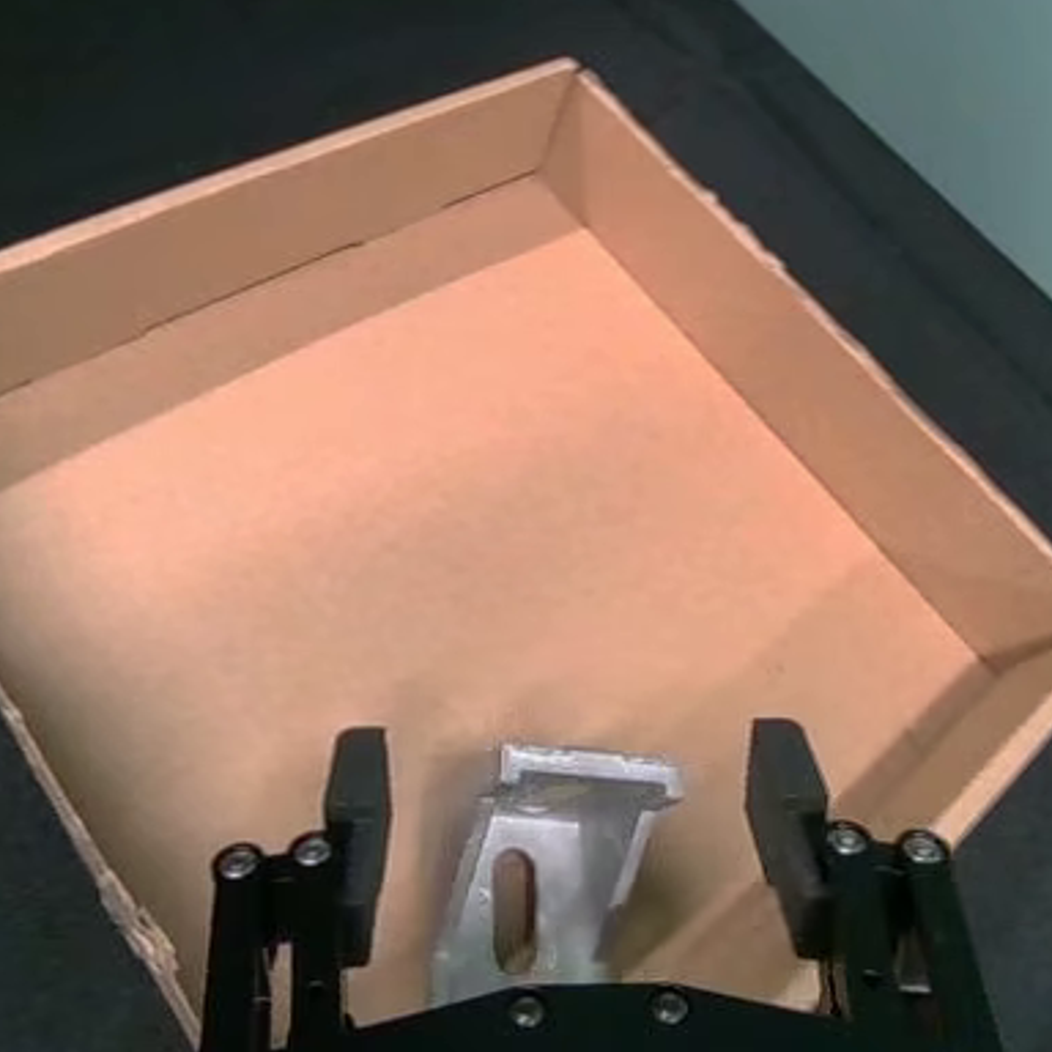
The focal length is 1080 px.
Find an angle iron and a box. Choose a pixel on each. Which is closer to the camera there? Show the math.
Angle iron: at (546, 880), depth ≈ 20.6 cm
Box: at (204, 234), depth ≈ 24.8 cm
Comparison: 20.6 < 24.8
Closer: angle iron
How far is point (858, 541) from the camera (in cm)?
28.2
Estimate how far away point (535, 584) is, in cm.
25.1
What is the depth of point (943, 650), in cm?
27.1
